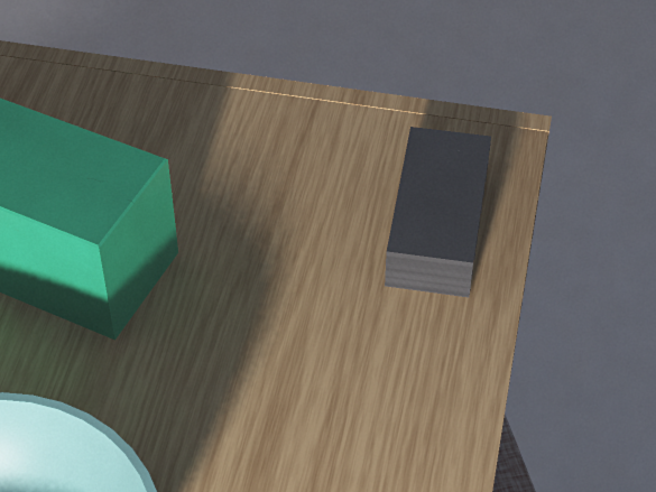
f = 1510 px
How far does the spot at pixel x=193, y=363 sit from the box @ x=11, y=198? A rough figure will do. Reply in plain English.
Approximately 90 mm.

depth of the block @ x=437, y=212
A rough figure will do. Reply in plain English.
I'd estimate 579 mm.

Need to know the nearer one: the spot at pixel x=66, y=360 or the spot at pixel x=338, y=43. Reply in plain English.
It's the spot at pixel x=66, y=360.

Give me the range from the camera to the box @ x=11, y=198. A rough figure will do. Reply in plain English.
538 mm.

